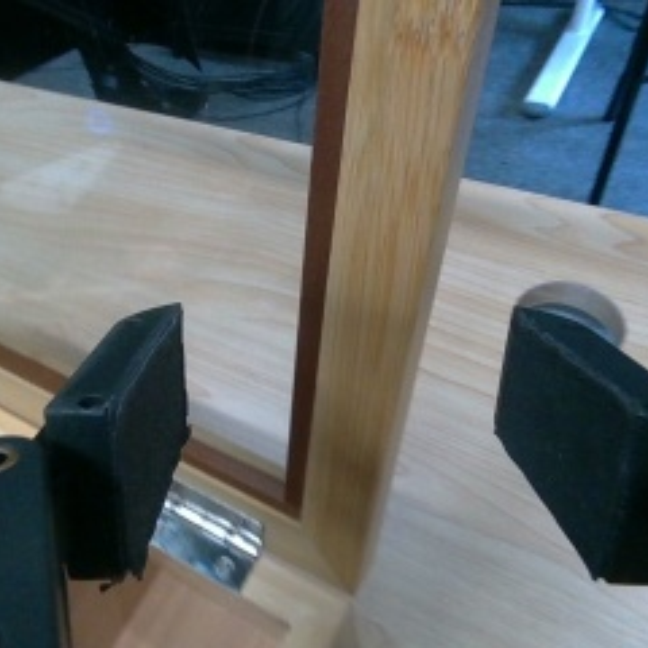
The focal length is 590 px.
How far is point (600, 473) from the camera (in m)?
0.07
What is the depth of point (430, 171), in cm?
9.1
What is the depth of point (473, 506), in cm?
23.2
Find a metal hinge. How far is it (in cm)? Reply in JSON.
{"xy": [214, 533], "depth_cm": 16.6}
